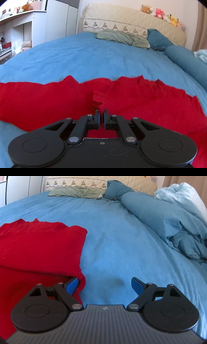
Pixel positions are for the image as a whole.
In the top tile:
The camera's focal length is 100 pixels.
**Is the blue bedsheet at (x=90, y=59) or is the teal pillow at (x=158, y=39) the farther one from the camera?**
the teal pillow

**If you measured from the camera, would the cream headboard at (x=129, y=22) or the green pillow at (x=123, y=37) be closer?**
the green pillow

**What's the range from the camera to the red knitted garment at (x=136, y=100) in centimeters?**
roughly 20.1 cm

